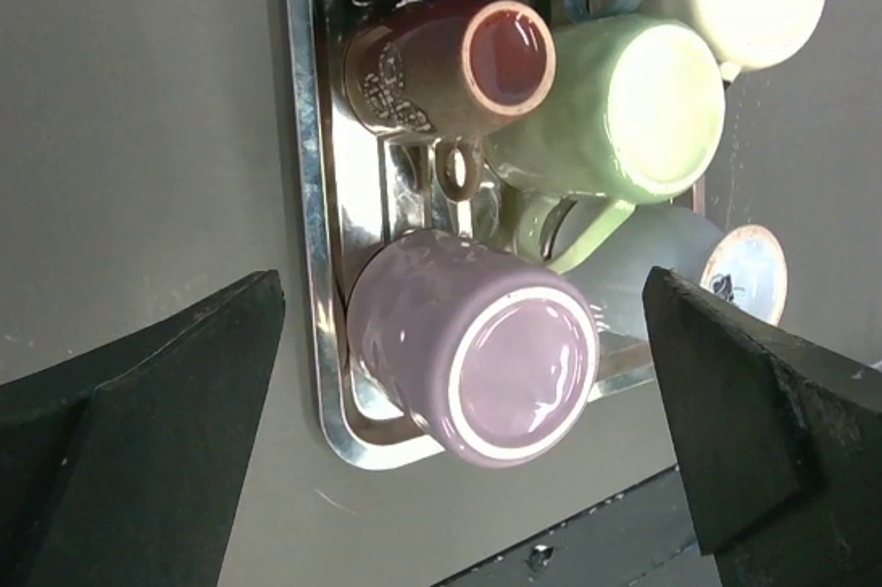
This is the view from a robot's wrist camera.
Q1. Which direction, right or left, is a sideways-moving arm going if it passes over the green mug at (x=629, y=123) before the lilac mug at (x=478, y=341)?
1) left
2) right
A1. 1)

Q2. Told to pick the object farther left in the photo, which should the robot choose: the lilac mug at (x=478, y=341) or the green mug at (x=629, y=123)?
1) the lilac mug
2) the green mug
A2. 1)

